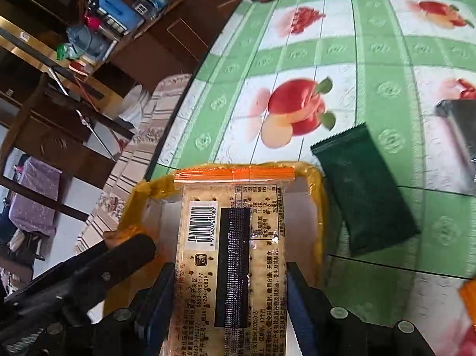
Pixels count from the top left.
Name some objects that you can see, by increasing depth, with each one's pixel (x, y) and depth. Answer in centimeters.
1. dark green packet: [376, 215]; 14.2 cm
2. pink cloth: [29, 216]; 238.4 cm

